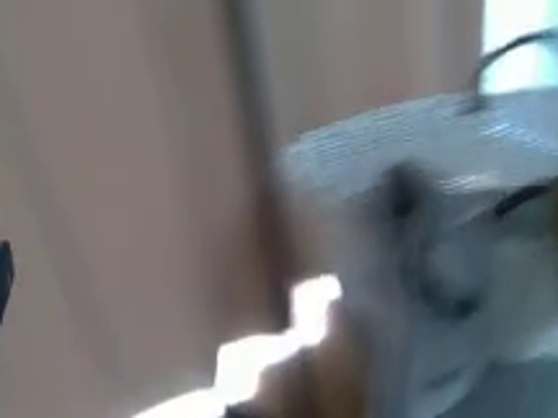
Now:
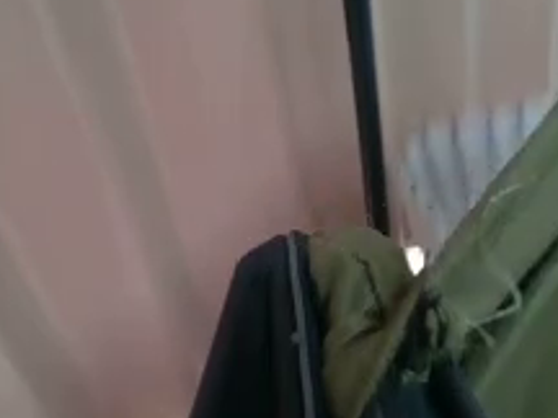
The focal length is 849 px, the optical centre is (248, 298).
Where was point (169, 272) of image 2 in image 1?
[70, 285]
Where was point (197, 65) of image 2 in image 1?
[85, 74]
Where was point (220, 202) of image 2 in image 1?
[116, 213]
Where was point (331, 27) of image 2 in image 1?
[210, 41]
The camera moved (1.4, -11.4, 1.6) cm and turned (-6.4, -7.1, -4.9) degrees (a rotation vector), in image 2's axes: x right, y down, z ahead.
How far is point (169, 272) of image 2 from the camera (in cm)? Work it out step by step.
Same point in image 1: (70, 285)
Lens distortion: small
With the camera's turn undone = (70, 285) rotated by (6.4, 7.1, 4.9) degrees = (182, 180)
Disparity in y = 180 - 272 = -92 px
Pixels from centre = 180 - 298 = -118 px
Depth = (focal length × move down - pixels from centre × move ahead) / disparity = (849 × (-11.4) - (-118) × 1.6) / (-92) = (-9678.6 - (-188.8)) / (-92) = -9489.8 / (-92) = 103.1 cm
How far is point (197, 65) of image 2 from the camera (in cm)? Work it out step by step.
Same point in image 1: (85, 74)
Lens distortion: small
With the camera's turn undone = (85, 74) rotated by (6.4, 7.1, 4.9) degrees = (212, -36)
Disparity in y = -36 - 65 = -101 px
Pixels from centre = -36 - 298 = -334 px
Depth = (focal length × move down - pixels from centre × move ahead) / disparity = (849 × (-11.4) - (-334) × 1.6) / (-101) = (-9678.6 - (-534.4)) / (-101) = -9144.2 / (-101) = 90.5 cm
